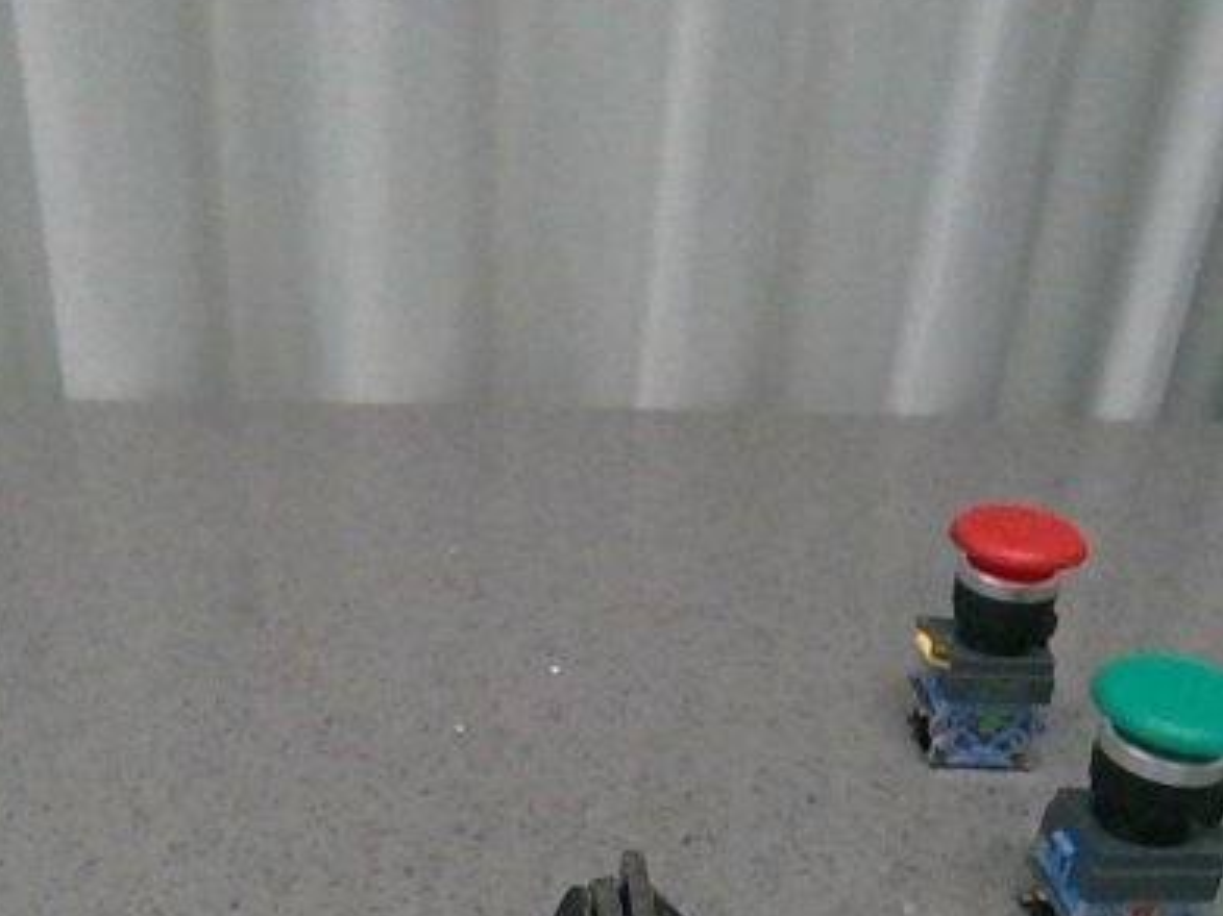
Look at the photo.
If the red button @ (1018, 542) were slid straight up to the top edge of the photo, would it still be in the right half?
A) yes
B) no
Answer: A)
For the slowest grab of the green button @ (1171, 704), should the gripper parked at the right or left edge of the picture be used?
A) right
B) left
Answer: B)
